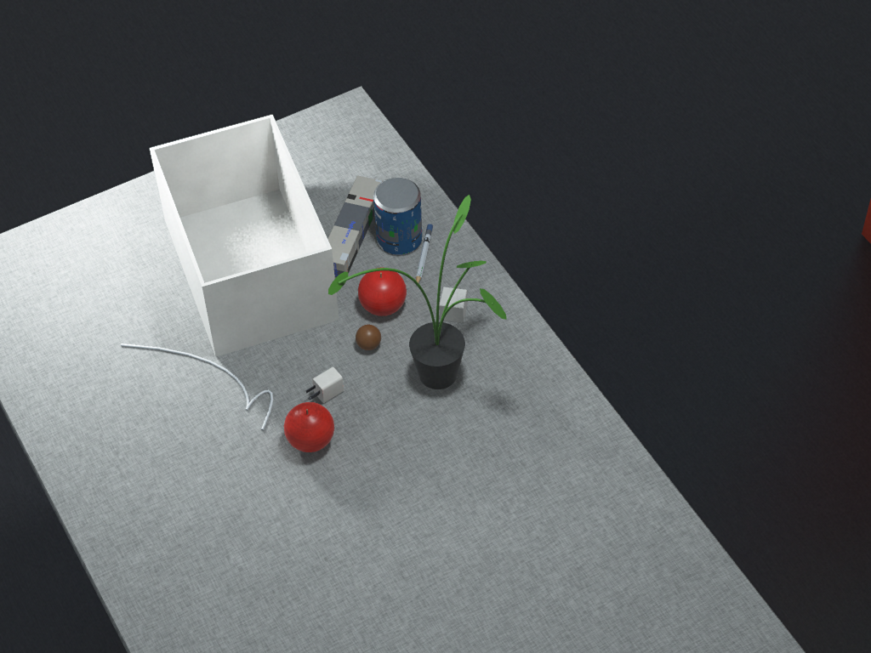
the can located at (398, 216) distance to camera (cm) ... 276
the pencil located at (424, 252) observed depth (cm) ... 282
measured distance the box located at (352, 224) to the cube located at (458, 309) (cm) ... 24
